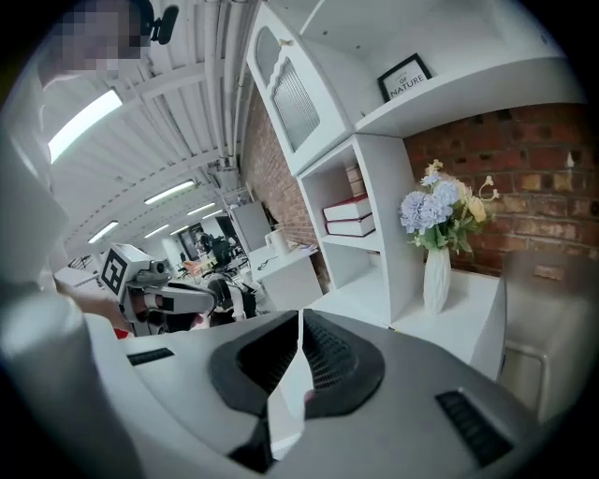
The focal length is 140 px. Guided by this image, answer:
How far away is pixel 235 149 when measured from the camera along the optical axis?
82.29 inches

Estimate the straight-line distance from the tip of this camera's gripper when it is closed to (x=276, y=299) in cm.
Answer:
119.3

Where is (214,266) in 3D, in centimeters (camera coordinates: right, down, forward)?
(-232.8, 65.0, 350.9)

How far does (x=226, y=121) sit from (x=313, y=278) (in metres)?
2.147

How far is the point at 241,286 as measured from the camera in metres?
2.043

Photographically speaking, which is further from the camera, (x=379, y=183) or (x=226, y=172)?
(x=226, y=172)

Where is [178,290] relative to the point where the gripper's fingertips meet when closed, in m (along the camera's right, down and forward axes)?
(-0.169, 0.017, 0.056)

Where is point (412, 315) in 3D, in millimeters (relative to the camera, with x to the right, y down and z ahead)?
(340, 222, 334)

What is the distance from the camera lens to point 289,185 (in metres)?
1.279

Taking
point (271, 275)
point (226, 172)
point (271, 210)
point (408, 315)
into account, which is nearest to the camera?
point (408, 315)

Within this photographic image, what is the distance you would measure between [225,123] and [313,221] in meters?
2.083

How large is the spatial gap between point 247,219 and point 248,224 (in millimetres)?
99

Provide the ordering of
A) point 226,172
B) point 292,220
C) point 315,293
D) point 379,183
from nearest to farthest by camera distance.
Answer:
point 379,183
point 315,293
point 292,220
point 226,172

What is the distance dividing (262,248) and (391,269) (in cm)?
189.5

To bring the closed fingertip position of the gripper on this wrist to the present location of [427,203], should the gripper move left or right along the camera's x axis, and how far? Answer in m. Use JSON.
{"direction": "right", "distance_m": 0.218}

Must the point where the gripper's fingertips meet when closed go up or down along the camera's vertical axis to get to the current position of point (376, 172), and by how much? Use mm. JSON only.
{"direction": "up", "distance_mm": 200}

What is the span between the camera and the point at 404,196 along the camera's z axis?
31.1 cm

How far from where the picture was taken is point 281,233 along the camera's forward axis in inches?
54.28

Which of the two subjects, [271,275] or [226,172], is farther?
[226,172]

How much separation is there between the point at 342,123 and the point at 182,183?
137.66 inches

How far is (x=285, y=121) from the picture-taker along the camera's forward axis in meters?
0.380

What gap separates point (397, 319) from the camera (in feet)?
1.147

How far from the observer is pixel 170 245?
139.24 inches

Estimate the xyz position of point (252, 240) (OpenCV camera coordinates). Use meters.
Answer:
(-0.834, -0.026, 2.402)

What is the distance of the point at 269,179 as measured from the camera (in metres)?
1.698

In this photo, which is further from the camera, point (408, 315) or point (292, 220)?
point (292, 220)

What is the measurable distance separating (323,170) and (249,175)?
2663 mm
